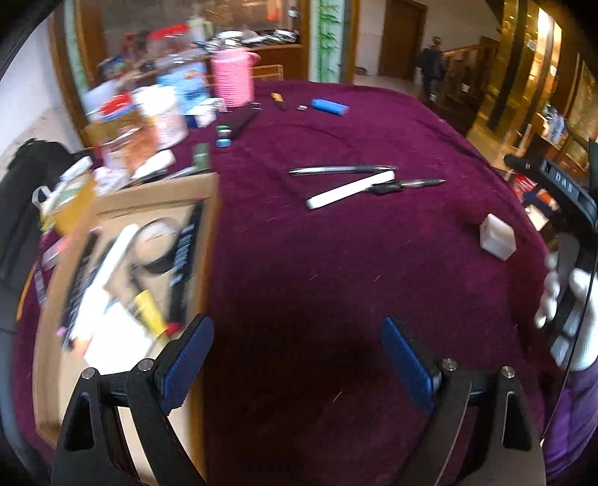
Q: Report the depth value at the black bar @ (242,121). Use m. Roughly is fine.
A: 0.36
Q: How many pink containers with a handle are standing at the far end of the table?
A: There is one pink container with a handle.
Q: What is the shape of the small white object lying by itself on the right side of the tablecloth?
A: Roughly a cube
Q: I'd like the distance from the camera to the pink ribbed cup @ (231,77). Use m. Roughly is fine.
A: 0.37
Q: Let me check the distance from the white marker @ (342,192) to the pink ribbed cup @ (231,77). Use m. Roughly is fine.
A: 0.37
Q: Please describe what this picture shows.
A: The picture shows a gripper with blue-padded fingers above a table covered in a dark purple cloth, with pens and other small items on it, an open box of assorted objects to the left, and a cluttered area and a person in the background.
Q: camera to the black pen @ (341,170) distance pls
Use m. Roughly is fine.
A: 0.29
